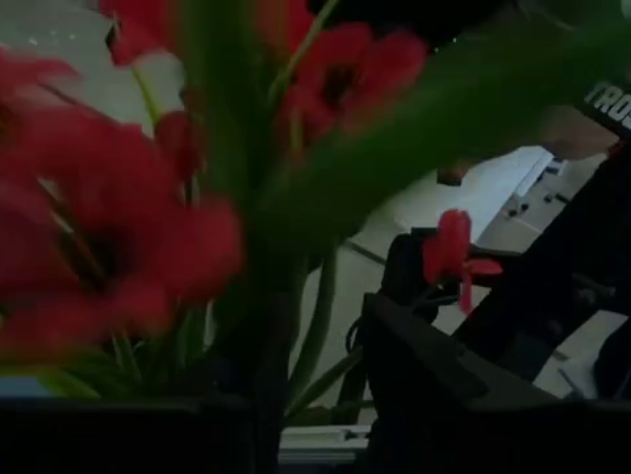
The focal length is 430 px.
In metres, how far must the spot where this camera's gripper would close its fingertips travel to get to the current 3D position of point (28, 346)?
0.067

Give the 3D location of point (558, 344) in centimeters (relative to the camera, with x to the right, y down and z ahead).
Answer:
(10.3, 4.6, 18.6)

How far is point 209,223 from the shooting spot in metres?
0.086

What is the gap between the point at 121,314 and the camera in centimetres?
8.0

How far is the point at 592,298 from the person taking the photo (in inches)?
6.84

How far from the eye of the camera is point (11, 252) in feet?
0.256

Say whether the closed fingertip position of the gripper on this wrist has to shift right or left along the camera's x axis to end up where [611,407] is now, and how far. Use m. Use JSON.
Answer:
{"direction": "right", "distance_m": 0.021}

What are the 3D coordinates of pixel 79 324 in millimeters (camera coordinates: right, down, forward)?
(-45, 17, 79)

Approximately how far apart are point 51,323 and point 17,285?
0.035 feet

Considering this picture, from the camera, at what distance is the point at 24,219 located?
78mm

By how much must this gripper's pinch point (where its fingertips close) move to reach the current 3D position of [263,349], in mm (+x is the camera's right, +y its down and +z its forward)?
(-13, -1, -36)

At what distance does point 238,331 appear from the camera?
3.20 inches

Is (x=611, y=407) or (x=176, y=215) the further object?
(x=176, y=215)

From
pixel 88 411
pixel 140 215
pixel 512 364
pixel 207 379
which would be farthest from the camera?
pixel 512 364

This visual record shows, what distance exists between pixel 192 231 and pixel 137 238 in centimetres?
1.1

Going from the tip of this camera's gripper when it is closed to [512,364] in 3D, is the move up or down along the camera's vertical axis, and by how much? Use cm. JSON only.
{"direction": "down", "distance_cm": 3.6}

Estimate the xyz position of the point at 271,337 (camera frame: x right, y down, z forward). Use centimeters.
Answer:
(-0.8, 1.9, 7.9)

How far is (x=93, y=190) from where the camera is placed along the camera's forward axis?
8.2cm

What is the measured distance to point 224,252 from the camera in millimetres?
86

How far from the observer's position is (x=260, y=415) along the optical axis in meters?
0.062

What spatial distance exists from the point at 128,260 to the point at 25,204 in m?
0.022

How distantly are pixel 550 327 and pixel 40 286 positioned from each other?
0.187 metres

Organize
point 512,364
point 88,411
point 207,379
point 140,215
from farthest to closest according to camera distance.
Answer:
point 512,364 → point 140,215 → point 207,379 → point 88,411

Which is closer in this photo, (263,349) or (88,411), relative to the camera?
(88,411)

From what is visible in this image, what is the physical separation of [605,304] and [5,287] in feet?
0.660

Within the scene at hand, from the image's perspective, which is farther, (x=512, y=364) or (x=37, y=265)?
(x=512, y=364)

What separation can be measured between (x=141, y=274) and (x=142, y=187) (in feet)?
0.057
